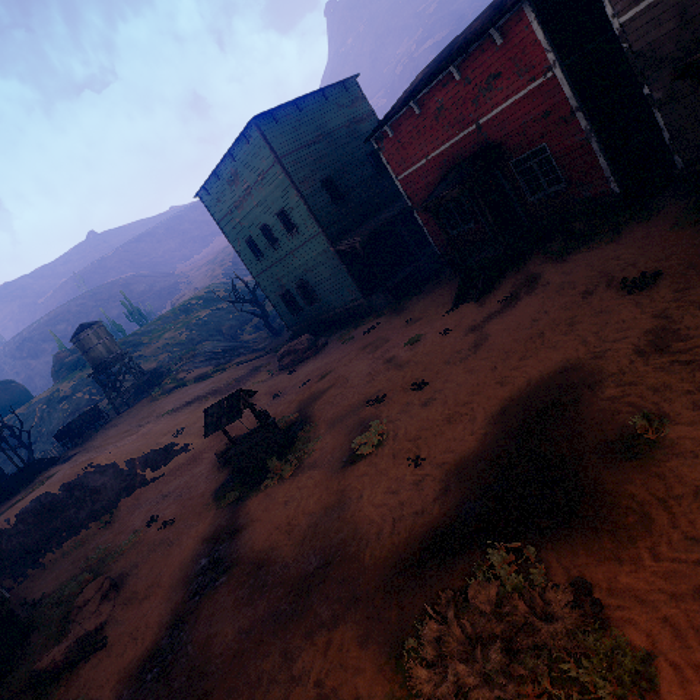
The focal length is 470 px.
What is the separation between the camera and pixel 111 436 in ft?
87.6

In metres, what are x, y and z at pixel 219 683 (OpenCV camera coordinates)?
(-2.07, 5.22, 7.19)

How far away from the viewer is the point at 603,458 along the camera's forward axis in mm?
7004

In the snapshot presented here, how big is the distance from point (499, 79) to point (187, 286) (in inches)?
2698

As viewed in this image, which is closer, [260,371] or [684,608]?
[684,608]

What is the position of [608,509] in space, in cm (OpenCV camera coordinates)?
(322, 200, 621)

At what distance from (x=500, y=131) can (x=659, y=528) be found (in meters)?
14.1

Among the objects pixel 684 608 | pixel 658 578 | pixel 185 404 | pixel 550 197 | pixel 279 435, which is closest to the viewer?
pixel 684 608

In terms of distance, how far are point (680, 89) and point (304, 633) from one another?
565 inches

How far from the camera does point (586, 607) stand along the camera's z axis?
207 inches

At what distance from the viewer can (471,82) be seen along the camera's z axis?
1573 cm

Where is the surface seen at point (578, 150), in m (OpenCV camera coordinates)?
(6.82, -6.04, 14.79)

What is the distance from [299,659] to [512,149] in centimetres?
1589

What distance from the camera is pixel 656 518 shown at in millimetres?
5733

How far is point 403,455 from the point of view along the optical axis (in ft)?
33.0

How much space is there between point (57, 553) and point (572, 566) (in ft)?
65.0

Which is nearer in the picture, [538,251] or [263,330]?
[538,251]

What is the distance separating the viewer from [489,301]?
15.7 m

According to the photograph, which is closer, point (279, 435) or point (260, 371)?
point (279, 435)

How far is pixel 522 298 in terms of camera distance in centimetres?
1413

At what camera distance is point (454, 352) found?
13.6 m

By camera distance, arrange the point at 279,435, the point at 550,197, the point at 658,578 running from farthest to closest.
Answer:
the point at 550,197
the point at 279,435
the point at 658,578

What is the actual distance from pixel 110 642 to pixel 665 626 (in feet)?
35.1
